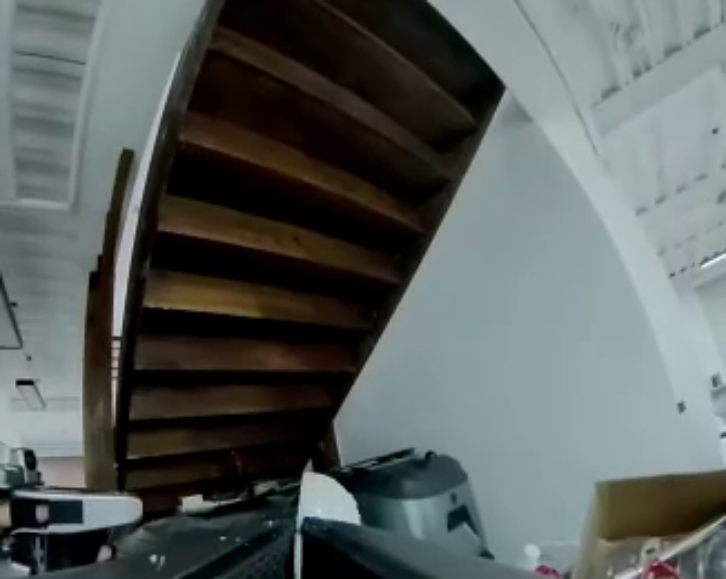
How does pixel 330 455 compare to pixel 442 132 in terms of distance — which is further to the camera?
pixel 330 455

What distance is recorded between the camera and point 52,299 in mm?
1860

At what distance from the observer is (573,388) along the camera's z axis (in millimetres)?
1191

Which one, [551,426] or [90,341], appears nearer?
[551,426]

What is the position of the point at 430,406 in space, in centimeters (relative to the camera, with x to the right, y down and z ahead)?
(33.9, 55.0, 155.8)

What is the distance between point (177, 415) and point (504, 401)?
1437mm

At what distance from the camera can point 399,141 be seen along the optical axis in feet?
4.45

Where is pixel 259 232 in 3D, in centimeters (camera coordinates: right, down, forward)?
(-37.5, -21.8, 121.2)

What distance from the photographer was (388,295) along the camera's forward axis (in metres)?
1.80

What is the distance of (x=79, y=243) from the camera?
1.34 m

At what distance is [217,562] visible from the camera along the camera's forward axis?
6.0 cm

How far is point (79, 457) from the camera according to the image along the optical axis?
301.5 cm

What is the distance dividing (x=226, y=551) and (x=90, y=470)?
5.610ft

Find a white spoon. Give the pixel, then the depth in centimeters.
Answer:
(319, 504), 11.5 centimeters

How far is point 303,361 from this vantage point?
5.369 ft

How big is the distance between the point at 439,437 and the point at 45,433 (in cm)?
471.3

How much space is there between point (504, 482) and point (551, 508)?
222 millimetres

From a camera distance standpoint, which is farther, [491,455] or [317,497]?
[491,455]
